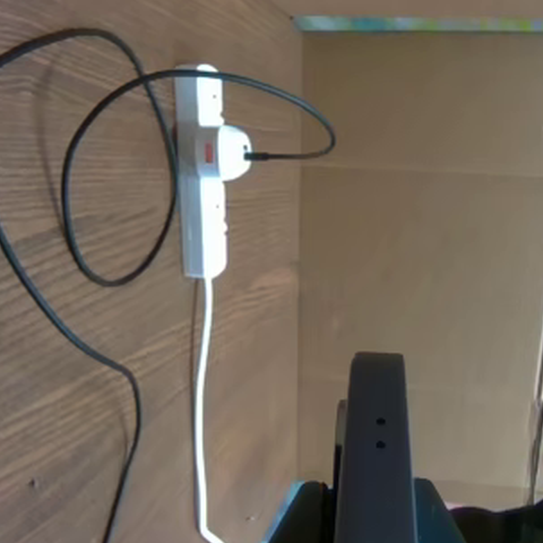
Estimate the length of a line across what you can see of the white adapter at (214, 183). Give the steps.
Physical span ≈ 19.5 cm
Edges: (211, 80), (217, 275)
Apparent span = √((217 − 211)² + (275 − 80)²) = 195 px
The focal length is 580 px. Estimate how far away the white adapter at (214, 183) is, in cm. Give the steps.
Distance = focal length × physical span ÷ apparent span = 580 × 19.5 ÷ 195 = 58.0 cm
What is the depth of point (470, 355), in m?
1.011
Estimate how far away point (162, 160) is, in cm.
53.6
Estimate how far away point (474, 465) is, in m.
1.062
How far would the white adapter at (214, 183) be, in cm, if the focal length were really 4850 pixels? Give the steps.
Distance = focal length × physical span ÷ apparent span = 4850 × 19.5 ÷ 195 = 485.0 cm
